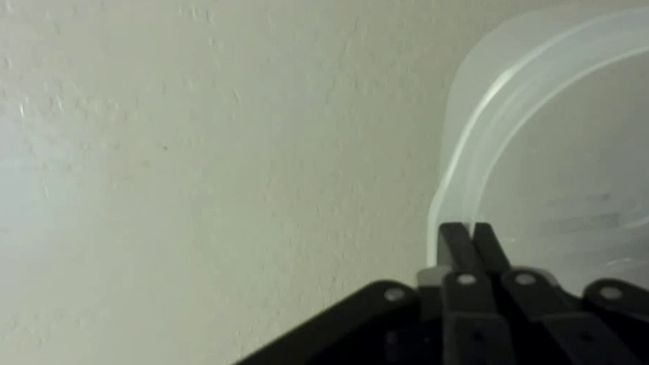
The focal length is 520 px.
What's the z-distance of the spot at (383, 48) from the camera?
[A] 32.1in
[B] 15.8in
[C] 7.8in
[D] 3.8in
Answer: B
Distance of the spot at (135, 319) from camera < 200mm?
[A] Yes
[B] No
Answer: B
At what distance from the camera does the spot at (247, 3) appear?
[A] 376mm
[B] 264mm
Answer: A
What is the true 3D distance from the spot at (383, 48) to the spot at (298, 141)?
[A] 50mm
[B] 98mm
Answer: B
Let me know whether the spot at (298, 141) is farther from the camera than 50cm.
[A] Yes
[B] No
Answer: B
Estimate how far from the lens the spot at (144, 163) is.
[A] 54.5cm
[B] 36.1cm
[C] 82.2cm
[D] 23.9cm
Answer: B
